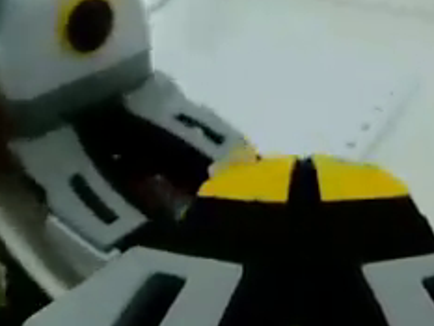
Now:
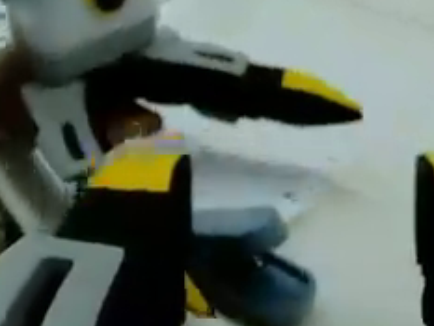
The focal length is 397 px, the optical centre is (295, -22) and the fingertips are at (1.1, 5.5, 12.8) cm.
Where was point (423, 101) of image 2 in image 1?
[427, 78]
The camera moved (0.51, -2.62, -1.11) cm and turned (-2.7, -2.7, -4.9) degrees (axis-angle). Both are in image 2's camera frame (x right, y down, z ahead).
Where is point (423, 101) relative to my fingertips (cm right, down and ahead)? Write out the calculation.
Match in image 1: (427, 78)
Lens distortion: too large to triangulate
Depth by eye ≈ 30.6 cm
Right of the camera ≈ 10.6 cm
Down from the camera ≈ 10.2 cm
From the fingertips = (right, down, depth) - fingertips = (10.6, 10.2, 30.6) - (1.1, 5.5, 12.8) = (9.5, 4.7, 17.8) cm
Is that point where the fingertips would close? no
